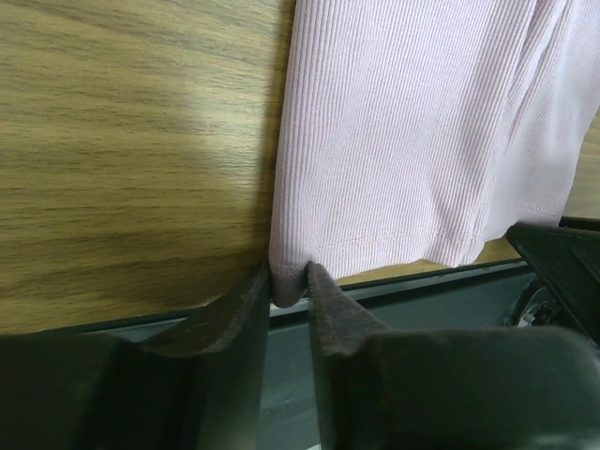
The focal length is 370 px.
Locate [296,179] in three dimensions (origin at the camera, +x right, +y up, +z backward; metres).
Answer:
(-0.002, 0.018, -0.128)

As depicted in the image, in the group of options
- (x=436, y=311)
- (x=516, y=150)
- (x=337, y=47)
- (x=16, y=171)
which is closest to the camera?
(x=16, y=171)

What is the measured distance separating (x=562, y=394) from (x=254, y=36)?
0.106 meters

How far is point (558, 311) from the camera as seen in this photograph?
0.372m

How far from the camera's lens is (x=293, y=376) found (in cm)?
20.3

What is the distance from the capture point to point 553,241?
0.701 feet

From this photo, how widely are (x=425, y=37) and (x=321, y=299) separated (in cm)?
10.0

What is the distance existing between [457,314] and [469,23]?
0.677 ft

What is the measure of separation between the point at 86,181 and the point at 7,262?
3.2 cm

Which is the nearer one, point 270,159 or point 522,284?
point 270,159

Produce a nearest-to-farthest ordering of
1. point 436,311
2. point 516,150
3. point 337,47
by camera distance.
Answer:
point 337,47, point 516,150, point 436,311

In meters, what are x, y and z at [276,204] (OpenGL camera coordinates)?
(-0.010, 0.009, -0.133)

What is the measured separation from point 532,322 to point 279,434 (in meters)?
0.283

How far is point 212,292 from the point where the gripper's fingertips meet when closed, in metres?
0.031

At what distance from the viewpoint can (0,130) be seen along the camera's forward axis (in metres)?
0.085

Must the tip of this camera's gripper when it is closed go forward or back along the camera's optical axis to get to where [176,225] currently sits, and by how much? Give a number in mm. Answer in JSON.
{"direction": "back", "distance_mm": 28}

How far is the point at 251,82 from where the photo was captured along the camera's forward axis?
10.9cm

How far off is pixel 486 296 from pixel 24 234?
11.74 inches

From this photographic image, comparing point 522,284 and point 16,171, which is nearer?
point 16,171

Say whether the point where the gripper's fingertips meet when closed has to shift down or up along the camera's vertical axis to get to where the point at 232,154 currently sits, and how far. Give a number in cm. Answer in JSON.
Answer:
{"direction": "up", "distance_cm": 4.1}

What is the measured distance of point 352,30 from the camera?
113mm

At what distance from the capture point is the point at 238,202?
12.9cm

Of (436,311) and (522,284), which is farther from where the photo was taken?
(522,284)

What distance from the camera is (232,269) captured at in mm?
143

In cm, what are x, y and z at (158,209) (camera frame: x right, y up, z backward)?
(-4.5, 0.7, -11.5)

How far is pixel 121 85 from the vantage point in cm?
9.3

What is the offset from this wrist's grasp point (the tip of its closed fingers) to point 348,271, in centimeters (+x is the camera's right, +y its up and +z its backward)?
(2.6, -0.2, -1.6)
